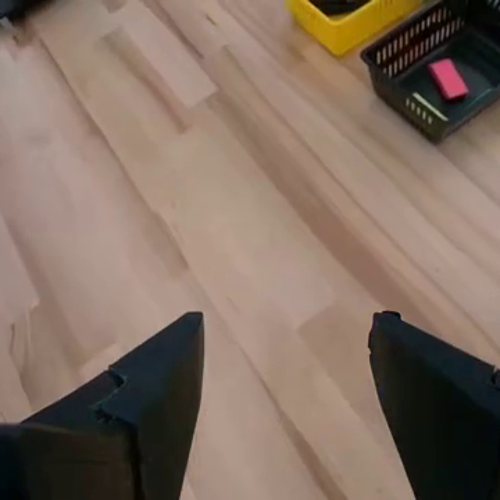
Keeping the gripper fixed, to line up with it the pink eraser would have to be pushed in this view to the left.
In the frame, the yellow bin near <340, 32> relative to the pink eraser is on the left.
